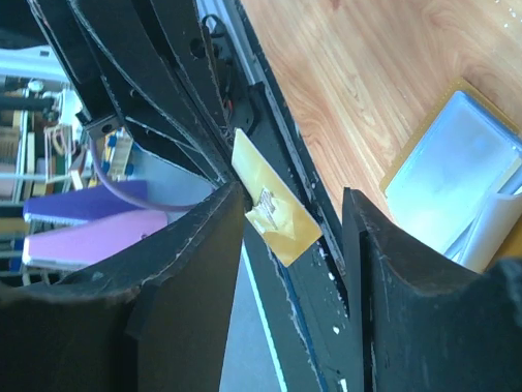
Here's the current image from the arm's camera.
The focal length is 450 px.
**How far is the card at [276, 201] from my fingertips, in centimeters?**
The fingertips are 4.1 cm from the card at [276, 201].

